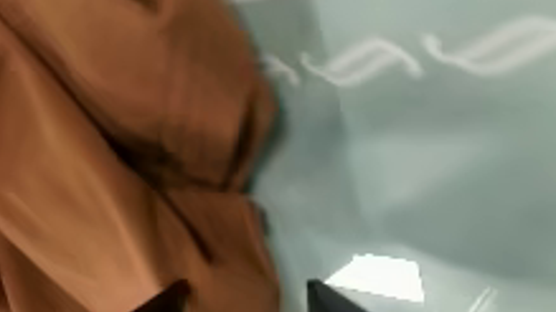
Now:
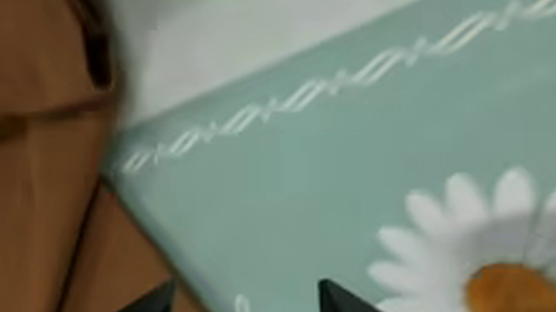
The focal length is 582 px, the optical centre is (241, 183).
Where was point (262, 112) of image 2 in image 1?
out of view
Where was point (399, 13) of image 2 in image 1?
out of view
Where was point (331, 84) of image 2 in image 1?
out of view
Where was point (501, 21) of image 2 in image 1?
out of view
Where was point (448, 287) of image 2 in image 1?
out of view
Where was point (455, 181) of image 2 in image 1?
out of view
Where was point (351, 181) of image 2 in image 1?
out of view
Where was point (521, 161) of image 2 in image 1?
out of view
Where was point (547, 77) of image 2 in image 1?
out of view
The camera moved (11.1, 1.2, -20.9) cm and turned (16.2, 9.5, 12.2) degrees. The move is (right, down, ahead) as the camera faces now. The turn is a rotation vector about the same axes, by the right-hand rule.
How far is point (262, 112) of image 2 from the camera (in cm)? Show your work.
Same point in image 1: out of view, so can't triangulate
Depth ≈ 28.1 cm
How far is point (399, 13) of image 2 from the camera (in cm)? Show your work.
Same point in image 1: out of view, so can't triangulate
Depth ≈ 23.7 cm
